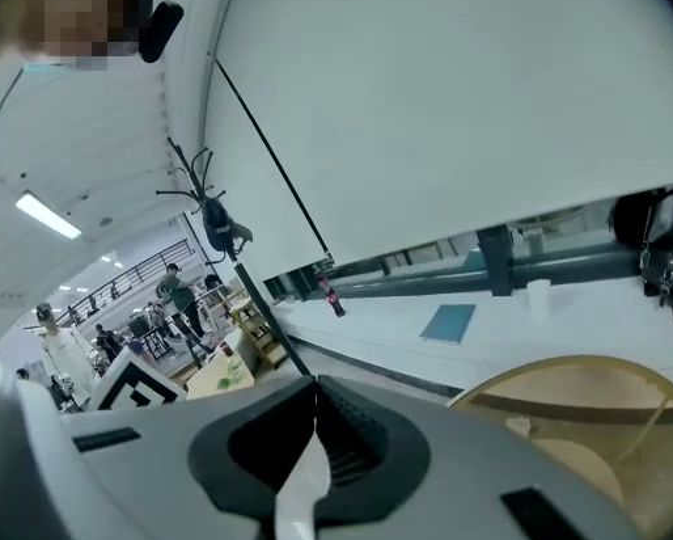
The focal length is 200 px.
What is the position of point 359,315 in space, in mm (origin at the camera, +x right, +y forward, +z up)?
(138, 1153, -266)

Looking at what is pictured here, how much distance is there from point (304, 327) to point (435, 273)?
1076 mm

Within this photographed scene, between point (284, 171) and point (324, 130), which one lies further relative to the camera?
point (284, 171)

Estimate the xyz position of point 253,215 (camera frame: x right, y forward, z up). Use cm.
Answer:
(-78.2, 176.5, 52.7)

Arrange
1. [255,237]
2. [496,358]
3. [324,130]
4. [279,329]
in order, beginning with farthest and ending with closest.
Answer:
[255,237] > [279,329] > [324,130] > [496,358]

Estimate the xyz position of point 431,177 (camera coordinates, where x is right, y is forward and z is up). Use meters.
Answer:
(0.323, 0.619, 0.314)

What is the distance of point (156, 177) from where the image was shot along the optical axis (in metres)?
2.252

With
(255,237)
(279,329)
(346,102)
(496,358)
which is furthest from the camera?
(255,237)

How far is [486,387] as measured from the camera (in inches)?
13.90

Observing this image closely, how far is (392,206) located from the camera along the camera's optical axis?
2.564 feet

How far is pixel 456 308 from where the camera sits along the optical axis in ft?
2.440

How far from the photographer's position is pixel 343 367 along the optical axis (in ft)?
4.452

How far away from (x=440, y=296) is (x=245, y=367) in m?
1.108

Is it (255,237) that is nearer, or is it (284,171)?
(284,171)

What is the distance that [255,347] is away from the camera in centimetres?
200.1

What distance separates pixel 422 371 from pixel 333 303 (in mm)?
642

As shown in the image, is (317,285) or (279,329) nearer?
(279,329)

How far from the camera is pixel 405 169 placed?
0.667 metres

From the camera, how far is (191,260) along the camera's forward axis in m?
4.679

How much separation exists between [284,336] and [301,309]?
0.780 m

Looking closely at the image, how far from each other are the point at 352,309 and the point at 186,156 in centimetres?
284.3

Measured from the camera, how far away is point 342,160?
82.8 cm

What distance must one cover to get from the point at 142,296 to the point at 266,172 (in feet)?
18.062
